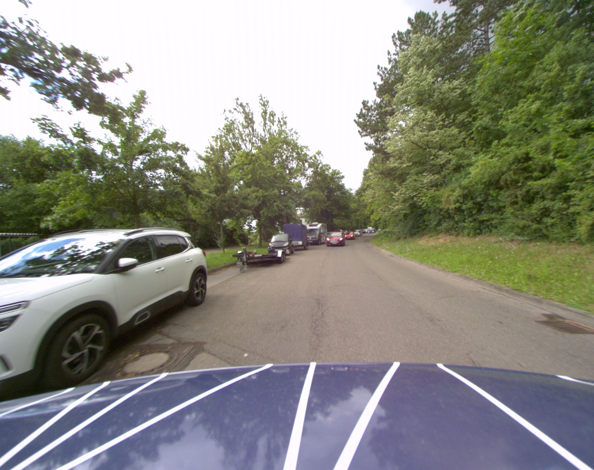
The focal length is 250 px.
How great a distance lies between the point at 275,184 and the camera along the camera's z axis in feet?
87.3

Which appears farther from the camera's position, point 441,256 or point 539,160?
point 441,256

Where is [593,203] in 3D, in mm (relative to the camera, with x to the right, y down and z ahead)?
(7350, -790, 5610)

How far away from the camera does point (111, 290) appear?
3.32 metres

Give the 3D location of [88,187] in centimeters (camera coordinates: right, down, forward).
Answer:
(-655, -150, 830)

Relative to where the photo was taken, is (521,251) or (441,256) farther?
(441,256)

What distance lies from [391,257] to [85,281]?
1236 centimetres

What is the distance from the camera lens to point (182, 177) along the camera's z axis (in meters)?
9.64

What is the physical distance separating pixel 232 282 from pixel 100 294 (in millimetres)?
5578

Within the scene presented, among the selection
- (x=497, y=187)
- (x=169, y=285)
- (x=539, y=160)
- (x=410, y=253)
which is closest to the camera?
(x=169, y=285)

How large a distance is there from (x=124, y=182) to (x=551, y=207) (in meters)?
13.9

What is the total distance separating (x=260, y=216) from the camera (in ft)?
84.1

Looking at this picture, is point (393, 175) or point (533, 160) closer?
point (533, 160)

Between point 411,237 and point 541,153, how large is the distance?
36.8 ft

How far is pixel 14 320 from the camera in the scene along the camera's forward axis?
92.7 inches

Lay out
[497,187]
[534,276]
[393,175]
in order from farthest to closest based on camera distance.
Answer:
[393,175]
[497,187]
[534,276]

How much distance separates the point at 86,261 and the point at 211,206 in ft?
35.5

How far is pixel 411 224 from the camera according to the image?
753 inches

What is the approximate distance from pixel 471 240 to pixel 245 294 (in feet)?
33.4

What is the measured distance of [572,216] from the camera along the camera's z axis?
20.4ft

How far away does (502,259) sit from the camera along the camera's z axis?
7091 millimetres

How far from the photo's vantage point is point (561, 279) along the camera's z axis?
15.4ft

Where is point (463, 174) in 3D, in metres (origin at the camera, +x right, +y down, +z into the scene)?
(8.22, -2.95, 11.66)
